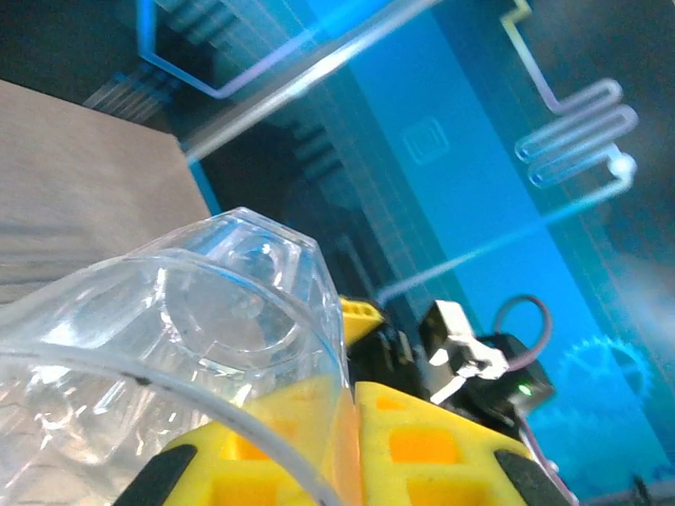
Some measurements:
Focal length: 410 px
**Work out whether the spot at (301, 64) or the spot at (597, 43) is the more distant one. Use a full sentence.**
Seen from the camera, of the spot at (301, 64) and the spot at (597, 43) the further one is the spot at (301, 64).

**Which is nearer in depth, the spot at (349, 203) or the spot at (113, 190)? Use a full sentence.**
In the depth comparison of the spot at (349, 203) and the spot at (113, 190), the closer one is the spot at (113, 190).

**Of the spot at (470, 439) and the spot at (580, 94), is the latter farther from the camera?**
yes

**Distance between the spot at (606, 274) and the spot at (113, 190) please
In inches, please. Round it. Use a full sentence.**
The straight-line distance between the spot at (606, 274) and the spot at (113, 190) is 34 inches.

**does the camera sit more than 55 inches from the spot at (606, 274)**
no

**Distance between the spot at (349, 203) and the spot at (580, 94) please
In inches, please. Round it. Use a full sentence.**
The distance of the spot at (349, 203) from the spot at (580, 94) is about 19 inches.

